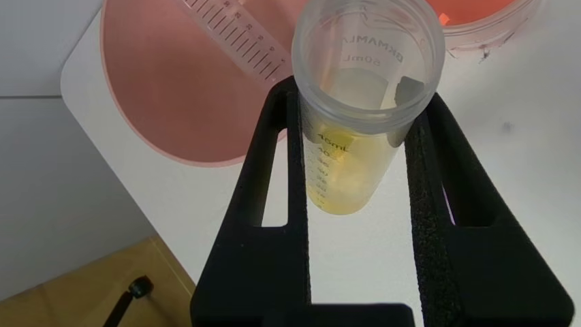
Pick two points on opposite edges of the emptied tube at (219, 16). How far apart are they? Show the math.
Real size ≈ 2.6 cm
Opposite edges: (205, 31), (236, 0)
Apparent size = √((236 - 205)² + (31 - 0)²) = 44 px
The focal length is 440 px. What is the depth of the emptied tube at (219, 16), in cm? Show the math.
Depth = focal length × real size / apparent size = 440 × 2.6 / 44 = 26.0 cm
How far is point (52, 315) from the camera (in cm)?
156.4
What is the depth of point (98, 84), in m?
0.371
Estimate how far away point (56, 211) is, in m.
0.572
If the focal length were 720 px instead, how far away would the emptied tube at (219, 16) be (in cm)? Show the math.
Depth = focal length × real size / apparent size = 720 × 2.6 / 44 = 42.5 cm
